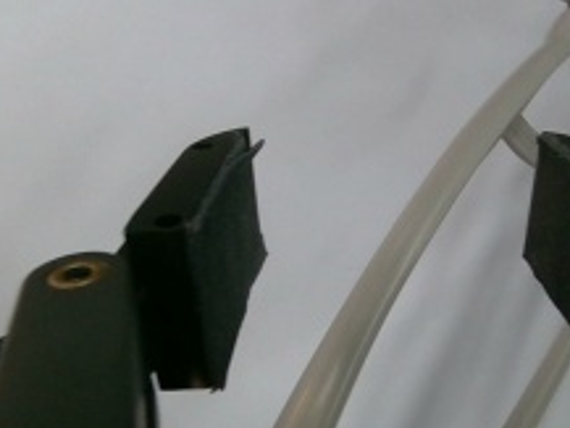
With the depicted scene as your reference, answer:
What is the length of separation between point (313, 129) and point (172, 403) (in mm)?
162

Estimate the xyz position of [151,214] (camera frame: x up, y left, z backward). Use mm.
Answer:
(0, 19, -85)

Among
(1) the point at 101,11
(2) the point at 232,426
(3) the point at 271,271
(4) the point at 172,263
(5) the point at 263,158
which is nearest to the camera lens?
(4) the point at 172,263

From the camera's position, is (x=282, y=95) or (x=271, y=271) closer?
(x=271, y=271)

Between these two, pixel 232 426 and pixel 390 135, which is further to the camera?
pixel 390 135

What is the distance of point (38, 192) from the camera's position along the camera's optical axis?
30.3 centimetres

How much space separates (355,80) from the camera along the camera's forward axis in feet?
1.118

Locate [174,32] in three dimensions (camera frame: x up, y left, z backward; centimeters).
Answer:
(10.6, 6.3, -34.7)

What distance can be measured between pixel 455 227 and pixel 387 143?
6.2 cm

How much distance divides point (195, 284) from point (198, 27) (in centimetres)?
29.5

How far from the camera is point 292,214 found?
30.5 centimetres

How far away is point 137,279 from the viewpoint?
3.31 inches

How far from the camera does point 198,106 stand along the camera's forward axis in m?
0.328

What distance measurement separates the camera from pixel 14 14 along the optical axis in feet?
1.141

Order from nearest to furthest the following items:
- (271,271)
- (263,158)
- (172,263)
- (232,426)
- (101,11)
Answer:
(172,263) → (232,426) → (271,271) → (263,158) → (101,11)

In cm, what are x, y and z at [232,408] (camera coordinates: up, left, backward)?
(-9.0, 2.3, -26.6)

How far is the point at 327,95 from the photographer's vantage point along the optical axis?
0.335 metres

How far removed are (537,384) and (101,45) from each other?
30.3cm

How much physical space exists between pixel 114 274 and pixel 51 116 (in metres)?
0.267

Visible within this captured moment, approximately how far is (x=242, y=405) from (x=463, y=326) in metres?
0.118

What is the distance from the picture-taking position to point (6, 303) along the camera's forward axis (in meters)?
0.281

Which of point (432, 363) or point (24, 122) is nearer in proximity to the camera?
point (432, 363)

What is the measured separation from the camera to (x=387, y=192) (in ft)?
1.028
